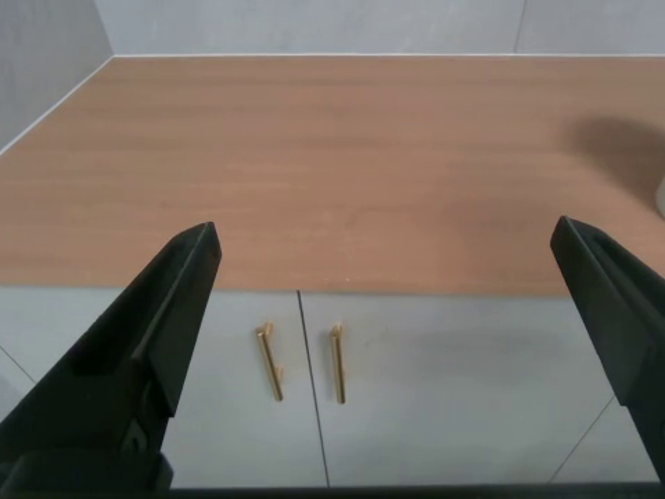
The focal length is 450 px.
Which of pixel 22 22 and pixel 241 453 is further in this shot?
pixel 241 453

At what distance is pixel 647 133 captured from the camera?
0.633 m

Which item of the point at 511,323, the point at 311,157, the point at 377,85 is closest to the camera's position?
the point at 511,323

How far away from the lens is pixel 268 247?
1.536ft

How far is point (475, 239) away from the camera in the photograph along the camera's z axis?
1.535 ft

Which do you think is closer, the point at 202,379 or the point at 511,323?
the point at 511,323

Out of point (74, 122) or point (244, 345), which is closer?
point (244, 345)

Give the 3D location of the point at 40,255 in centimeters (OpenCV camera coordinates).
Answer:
(-29.9, 0.7, 47.7)

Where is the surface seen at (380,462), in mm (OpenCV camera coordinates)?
(89, 397, 835)

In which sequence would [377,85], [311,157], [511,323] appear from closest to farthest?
[511,323] → [311,157] → [377,85]

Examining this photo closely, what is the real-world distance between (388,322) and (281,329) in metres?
0.122

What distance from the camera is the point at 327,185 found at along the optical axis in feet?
1.807

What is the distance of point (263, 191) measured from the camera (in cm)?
54.4

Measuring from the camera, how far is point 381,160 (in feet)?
1.943

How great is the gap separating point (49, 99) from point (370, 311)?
0.629 meters

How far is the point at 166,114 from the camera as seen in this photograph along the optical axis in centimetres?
70.9

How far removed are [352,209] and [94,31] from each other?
655mm

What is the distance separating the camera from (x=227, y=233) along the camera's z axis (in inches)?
19.19

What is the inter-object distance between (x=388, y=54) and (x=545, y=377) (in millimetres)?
653

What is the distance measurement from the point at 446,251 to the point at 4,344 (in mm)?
566

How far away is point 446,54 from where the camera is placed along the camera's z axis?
876mm

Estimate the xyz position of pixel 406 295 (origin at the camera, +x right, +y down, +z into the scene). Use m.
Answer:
(0.075, 0.047, 0.453)

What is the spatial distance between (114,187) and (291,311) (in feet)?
0.896
